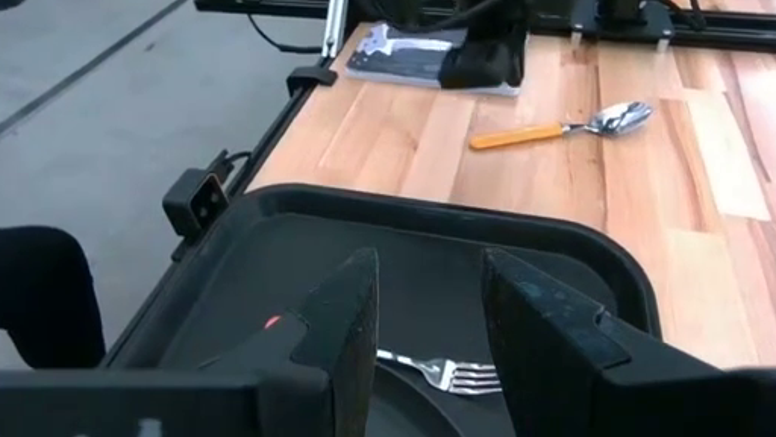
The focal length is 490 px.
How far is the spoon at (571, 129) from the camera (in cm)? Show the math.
Actual size ≈ 17.2 cm
Edge pixels: (491, 148), (650, 112)
Apparent size = √((650 - 491)² + (148 - 112)²) = 163 px
Distance = focal length × actual size / apparent size = 490 × 17.2 / 163 = 51.7 cm
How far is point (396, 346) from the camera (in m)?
0.35
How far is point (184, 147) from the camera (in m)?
1.87
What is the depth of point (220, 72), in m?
2.26
